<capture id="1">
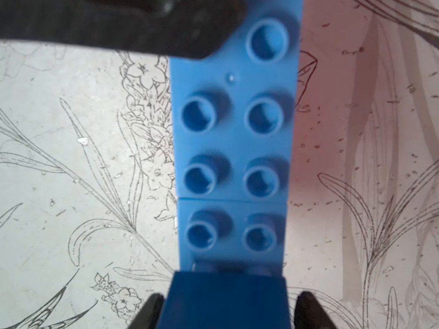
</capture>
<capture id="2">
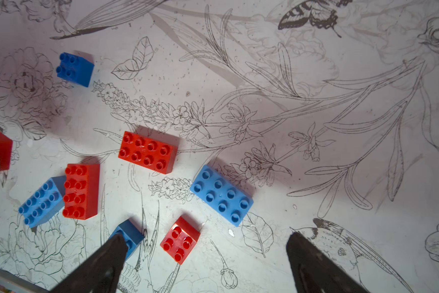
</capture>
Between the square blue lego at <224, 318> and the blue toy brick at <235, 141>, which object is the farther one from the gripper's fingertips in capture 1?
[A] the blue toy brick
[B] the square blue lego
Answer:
[A] the blue toy brick
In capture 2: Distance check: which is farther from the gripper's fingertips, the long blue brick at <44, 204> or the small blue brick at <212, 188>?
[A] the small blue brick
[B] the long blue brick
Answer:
[B] the long blue brick
